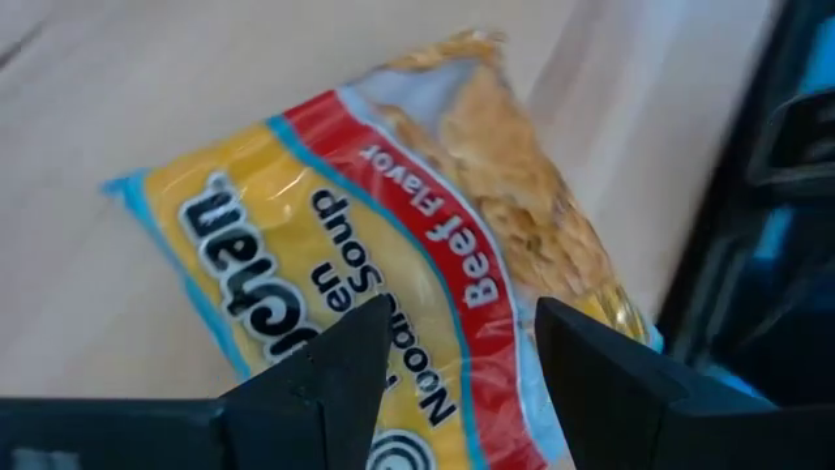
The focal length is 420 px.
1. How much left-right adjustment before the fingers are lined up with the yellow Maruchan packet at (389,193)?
0.019 metres to the left
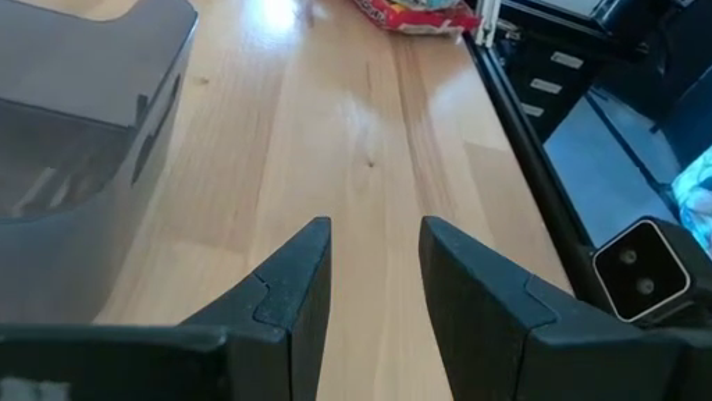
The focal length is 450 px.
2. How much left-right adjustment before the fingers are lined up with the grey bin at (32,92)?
0.165 metres to the left
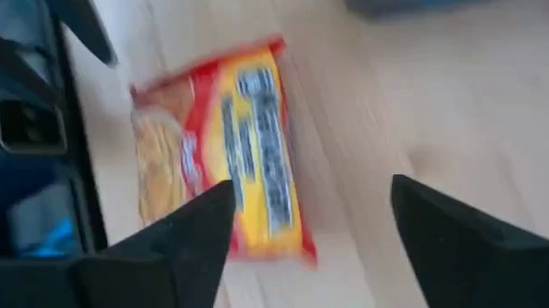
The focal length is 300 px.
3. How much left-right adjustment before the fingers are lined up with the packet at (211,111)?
0.053 metres to the left
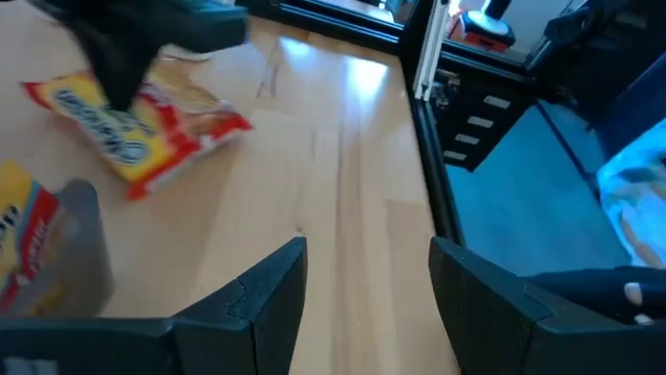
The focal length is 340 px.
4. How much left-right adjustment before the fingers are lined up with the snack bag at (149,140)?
0.160 metres to the left
